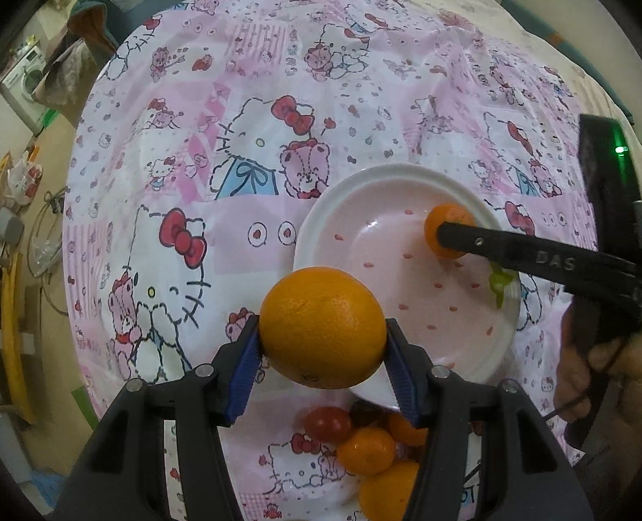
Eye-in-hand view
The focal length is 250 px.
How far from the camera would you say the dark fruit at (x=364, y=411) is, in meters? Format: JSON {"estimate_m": 0.151}
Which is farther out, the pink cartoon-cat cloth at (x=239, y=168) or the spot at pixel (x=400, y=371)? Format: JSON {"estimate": "pink cartoon-cat cloth at (x=239, y=168)"}
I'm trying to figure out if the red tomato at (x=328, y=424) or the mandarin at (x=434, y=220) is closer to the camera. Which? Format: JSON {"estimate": "red tomato"}
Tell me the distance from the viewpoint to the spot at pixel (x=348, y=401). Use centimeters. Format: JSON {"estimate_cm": 16.2}
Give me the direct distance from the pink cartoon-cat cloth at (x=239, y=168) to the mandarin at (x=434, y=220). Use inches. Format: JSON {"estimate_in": 6.5}
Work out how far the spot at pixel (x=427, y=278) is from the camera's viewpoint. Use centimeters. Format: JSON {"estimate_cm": 19.9}
